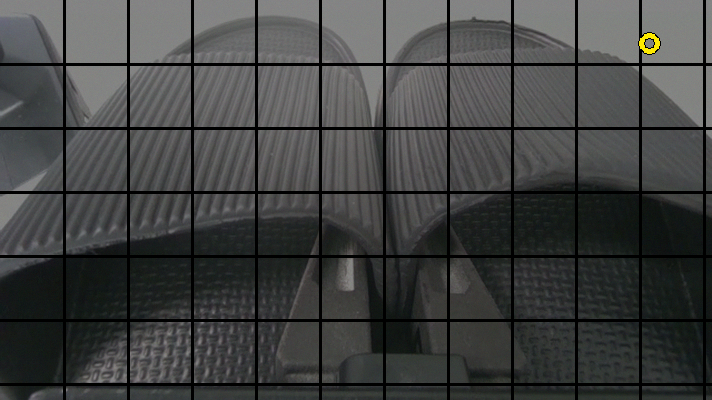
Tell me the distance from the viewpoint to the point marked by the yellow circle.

30.8 cm

